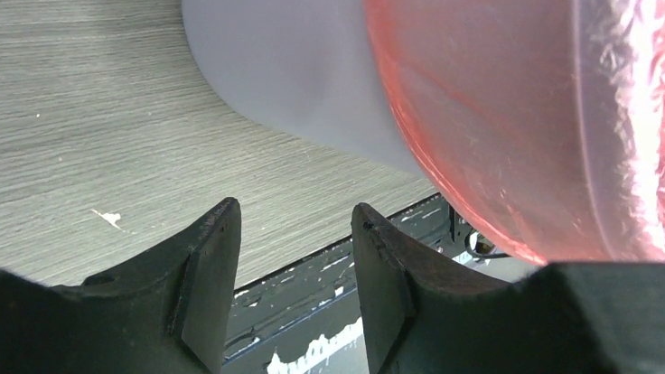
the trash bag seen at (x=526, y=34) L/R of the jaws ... right
